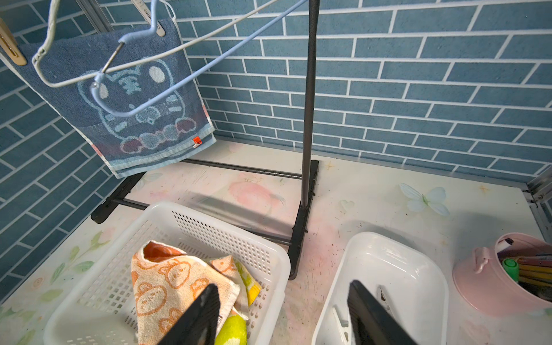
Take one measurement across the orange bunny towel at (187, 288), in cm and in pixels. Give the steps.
True size ≈ 17.3 cm
Endpoints: (134, 294), (236, 284)
Apparent size = sqrt((236 - 134)^2 + (294 - 284)^2) = 102 px
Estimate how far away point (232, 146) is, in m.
0.71
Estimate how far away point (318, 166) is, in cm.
59.8
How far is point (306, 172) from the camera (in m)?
0.40
